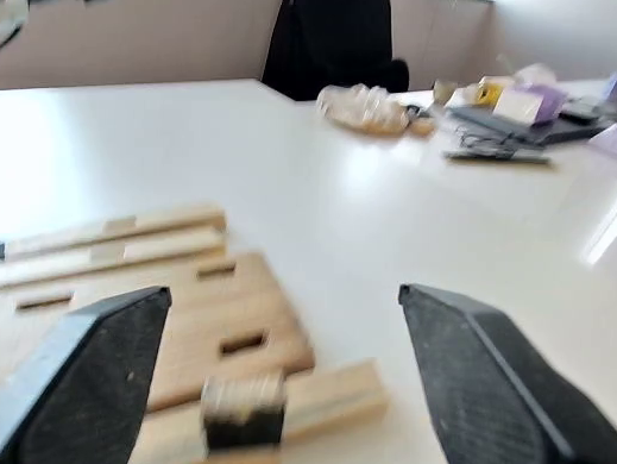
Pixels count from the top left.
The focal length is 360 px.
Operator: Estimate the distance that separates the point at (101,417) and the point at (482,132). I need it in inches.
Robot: about 36.1 in
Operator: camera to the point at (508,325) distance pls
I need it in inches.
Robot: about 2.7 in
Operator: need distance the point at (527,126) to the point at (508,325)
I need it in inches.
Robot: about 37.0 in
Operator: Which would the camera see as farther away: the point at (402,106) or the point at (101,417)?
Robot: the point at (402,106)
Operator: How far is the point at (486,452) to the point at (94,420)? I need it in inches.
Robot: about 2.8 in
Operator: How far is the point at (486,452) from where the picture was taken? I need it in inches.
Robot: about 2.4 in
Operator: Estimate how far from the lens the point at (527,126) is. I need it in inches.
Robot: about 33.7 in
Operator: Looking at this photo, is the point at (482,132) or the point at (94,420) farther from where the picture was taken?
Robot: the point at (482,132)
